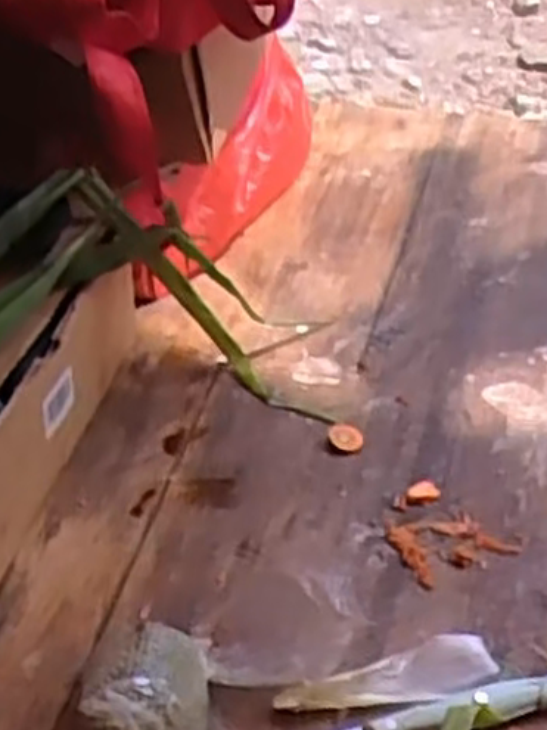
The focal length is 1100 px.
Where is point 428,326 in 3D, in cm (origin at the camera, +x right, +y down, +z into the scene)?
(11.1, -2.7, 78.5)

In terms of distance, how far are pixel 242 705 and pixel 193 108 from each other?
37.7 cm

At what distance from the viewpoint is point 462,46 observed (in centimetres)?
260.9

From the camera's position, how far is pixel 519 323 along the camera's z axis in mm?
787

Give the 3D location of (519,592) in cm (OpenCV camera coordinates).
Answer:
(14.2, 13.0, 62.6)

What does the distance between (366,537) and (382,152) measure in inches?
16.04

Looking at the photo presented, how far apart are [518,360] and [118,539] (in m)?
0.30

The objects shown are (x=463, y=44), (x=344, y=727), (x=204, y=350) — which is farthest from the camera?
(x=463, y=44)

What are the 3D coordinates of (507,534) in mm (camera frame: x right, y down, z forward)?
(141, 102, 654)

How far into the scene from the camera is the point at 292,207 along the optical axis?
0.90m

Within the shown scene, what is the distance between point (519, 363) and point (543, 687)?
0.26 metres

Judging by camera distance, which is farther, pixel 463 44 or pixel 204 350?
pixel 463 44

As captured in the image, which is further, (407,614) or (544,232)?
(544,232)

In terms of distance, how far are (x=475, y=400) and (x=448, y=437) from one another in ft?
0.13

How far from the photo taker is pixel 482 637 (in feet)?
1.97

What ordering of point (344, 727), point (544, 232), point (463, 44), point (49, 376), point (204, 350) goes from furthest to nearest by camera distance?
point (463, 44) > point (544, 232) > point (204, 350) > point (49, 376) > point (344, 727)

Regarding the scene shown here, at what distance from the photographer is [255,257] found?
0.87 metres

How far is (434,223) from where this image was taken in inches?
34.55

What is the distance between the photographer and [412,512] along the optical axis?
0.67 metres

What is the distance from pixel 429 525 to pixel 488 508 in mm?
40

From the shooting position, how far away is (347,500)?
680 millimetres

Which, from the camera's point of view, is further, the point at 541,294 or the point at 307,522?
the point at 541,294

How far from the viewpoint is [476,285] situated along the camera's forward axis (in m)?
0.82
